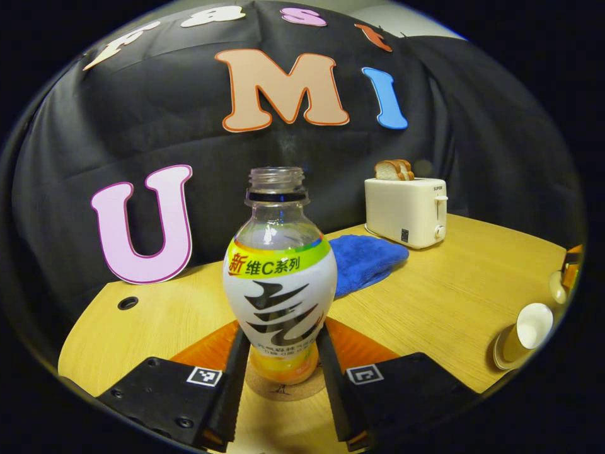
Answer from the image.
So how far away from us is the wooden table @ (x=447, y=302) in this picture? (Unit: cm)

From the lens, the wooden table @ (x=447, y=302) is about 21.9 cm away.

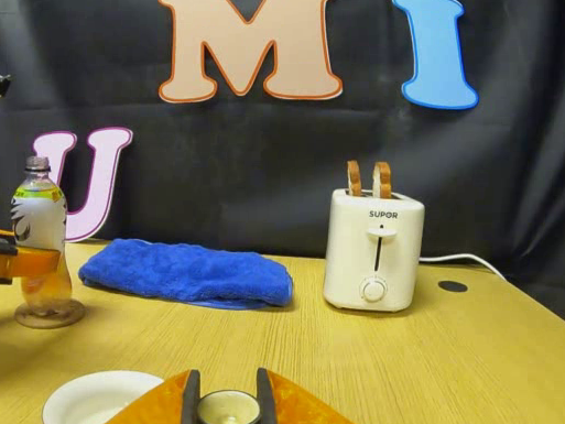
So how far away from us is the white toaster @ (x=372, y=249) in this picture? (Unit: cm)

From the lens, the white toaster @ (x=372, y=249) is about 45.4 cm away.

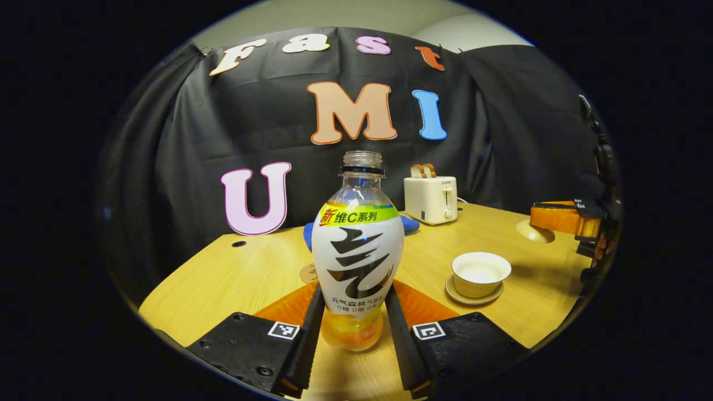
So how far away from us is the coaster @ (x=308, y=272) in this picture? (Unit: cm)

From the lens, the coaster @ (x=308, y=272) is about 31.8 cm away.

